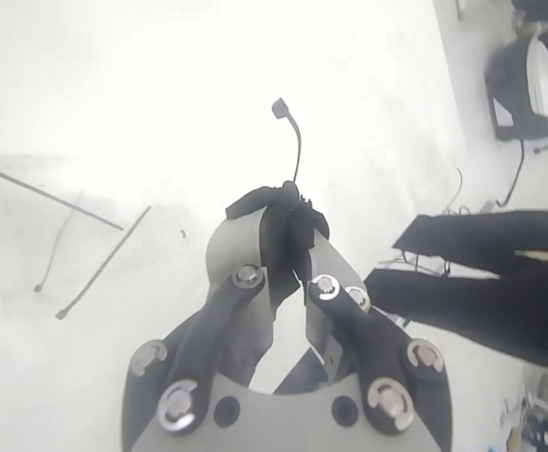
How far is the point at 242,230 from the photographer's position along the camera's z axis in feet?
0.354

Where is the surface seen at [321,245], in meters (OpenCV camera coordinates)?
(0.020, 0.008, 0.113)

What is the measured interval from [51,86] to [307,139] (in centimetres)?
22.7

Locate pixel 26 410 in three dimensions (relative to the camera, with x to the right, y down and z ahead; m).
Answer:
(-0.170, 0.127, 0.210)

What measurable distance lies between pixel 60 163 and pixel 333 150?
0.877 ft

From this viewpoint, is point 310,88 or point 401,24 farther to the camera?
point 401,24

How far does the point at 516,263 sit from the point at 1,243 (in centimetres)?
79.4

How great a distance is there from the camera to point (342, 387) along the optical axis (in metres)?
0.063

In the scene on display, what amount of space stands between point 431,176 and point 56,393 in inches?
21.25

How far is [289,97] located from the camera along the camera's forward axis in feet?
0.975

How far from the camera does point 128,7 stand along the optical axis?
8.54 inches

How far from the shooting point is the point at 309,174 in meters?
0.321

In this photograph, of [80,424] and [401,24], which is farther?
[401,24]

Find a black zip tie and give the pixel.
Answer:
[299,144]

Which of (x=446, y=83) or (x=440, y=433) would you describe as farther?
(x=446, y=83)

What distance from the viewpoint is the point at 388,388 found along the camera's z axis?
0.195 ft

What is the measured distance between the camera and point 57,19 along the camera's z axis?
0.198m

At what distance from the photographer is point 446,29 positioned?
1680 mm
